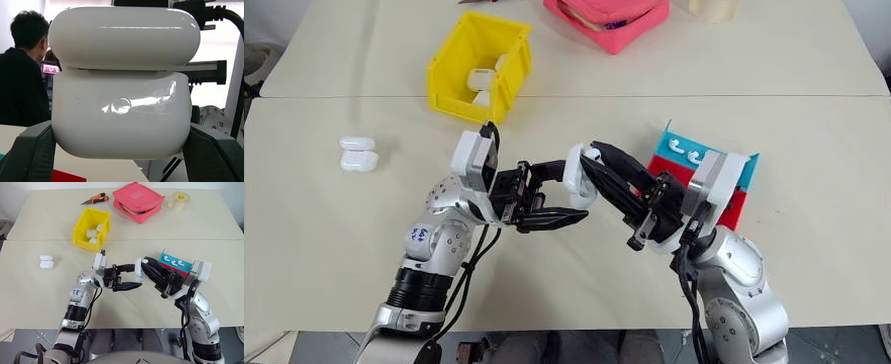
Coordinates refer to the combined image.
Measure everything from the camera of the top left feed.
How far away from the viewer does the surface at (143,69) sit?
0.091m.
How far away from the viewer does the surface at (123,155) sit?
0.089m.
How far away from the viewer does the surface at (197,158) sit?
0.086m.
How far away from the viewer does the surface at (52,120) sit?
0.091m.
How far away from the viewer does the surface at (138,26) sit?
0.082m.
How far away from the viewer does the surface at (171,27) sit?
0.082m.
